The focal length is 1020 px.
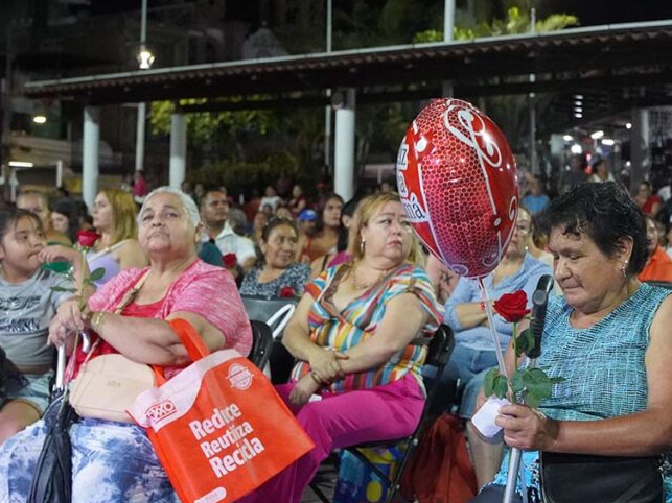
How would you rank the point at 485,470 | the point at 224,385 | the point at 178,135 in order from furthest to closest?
the point at 178,135 → the point at 485,470 → the point at 224,385

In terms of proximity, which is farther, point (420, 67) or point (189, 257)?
point (420, 67)

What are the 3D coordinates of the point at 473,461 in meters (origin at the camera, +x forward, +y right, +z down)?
(4.59, 0.62, 0.94)

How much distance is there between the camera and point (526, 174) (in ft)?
47.4

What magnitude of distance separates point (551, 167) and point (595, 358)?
25.0 meters

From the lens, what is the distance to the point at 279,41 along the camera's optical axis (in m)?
46.3

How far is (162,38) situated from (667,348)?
43391mm

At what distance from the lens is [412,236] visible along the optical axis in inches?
185

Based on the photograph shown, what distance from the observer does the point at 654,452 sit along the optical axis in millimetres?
2636

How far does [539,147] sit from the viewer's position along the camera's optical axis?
94.7 ft

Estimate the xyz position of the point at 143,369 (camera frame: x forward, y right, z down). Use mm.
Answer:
(3749, -697, 429)

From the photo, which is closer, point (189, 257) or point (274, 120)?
point (189, 257)

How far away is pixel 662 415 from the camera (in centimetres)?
263

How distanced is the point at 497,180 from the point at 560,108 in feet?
75.6

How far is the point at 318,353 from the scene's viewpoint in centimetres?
449

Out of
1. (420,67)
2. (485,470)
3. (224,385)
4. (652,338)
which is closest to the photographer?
(652,338)

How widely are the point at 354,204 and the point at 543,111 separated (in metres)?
20.0

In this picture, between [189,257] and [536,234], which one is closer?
[189,257]

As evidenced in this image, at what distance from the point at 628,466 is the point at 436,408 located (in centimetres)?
197

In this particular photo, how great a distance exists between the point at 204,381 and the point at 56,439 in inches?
23.9

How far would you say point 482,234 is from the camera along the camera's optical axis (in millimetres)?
2795

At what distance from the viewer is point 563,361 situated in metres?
2.92

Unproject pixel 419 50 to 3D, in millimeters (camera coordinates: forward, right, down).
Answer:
(13160, 1087, -2618)
